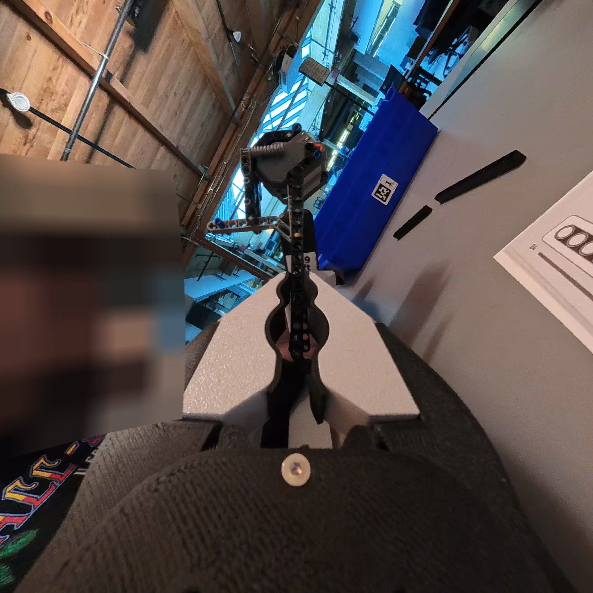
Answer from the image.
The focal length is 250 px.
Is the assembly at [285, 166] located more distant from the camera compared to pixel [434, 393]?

Yes.

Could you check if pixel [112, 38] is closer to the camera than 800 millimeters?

No.

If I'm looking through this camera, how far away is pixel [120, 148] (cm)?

Maybe 312.9 centimeters.

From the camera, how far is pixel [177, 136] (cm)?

Estimated at 390.2 centimeters.

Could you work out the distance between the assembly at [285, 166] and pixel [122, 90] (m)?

Just about 3.460 meters.

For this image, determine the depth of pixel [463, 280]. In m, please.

Roughly 0.156 meters.

